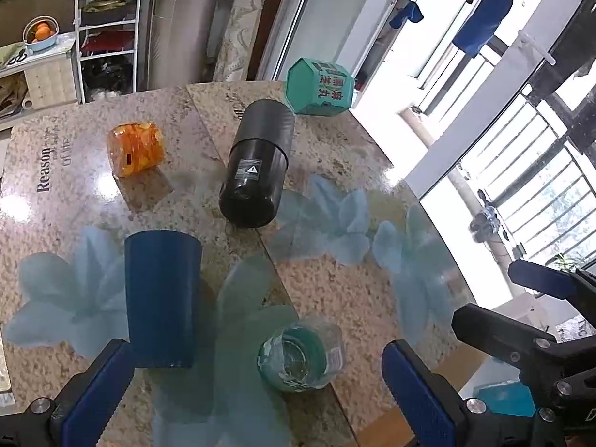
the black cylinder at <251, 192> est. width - 66 mm
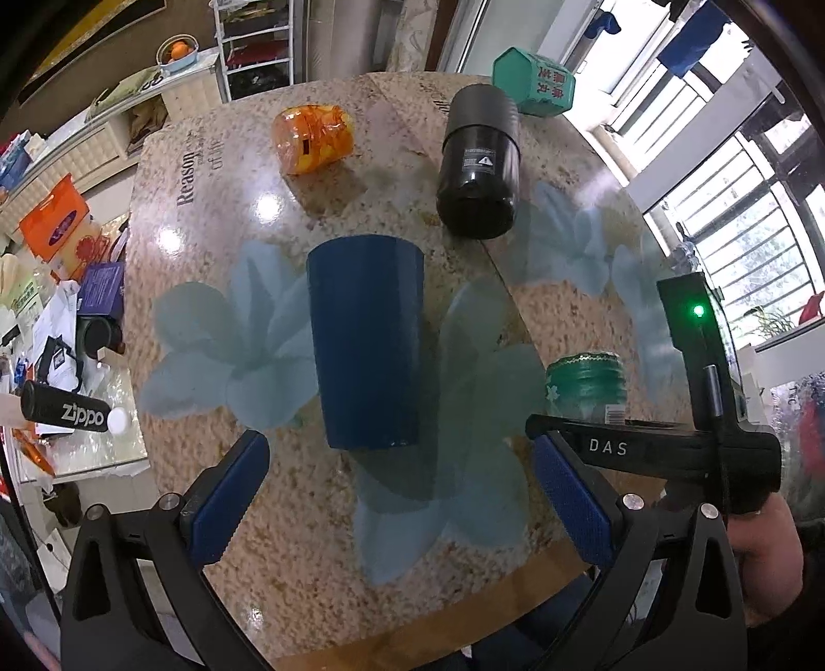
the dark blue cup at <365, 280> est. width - 58 mm
